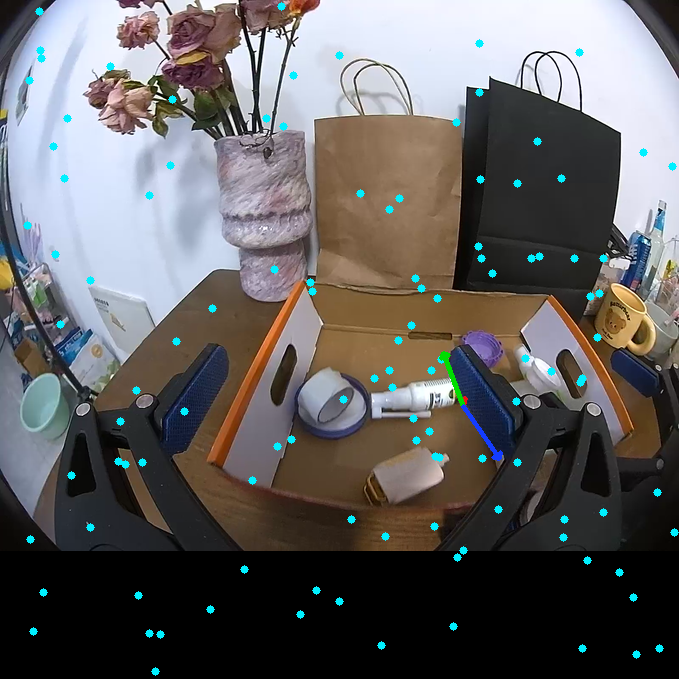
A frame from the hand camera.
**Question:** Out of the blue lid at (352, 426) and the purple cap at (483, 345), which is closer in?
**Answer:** The blue lid.

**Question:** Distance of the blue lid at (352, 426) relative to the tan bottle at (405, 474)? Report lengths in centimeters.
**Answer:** 7.2 centimetres.

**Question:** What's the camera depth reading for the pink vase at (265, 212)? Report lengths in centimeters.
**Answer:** 29.8 centimetres.

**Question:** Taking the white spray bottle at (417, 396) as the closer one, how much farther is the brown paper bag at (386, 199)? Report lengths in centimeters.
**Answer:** 12.5 centimetres.

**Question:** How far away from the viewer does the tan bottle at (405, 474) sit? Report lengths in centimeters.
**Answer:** 12.6 centimetres.

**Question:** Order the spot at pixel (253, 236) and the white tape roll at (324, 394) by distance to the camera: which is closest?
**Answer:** The white tape roll at (324, 394).

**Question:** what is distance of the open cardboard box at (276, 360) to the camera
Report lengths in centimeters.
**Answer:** 20.5 centimetres.

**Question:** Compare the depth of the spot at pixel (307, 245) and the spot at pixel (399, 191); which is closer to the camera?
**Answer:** The spot at pixel (399, 191).

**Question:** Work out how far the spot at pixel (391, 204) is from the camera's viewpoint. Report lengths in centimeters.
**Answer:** 32.6 centimetres.

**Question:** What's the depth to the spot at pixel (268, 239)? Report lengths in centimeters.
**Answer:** 31.3 centimetres.

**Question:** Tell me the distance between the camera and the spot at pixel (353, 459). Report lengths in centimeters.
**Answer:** 17.1 centimetres.

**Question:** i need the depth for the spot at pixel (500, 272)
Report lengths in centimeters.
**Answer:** 29.2 centimetres.

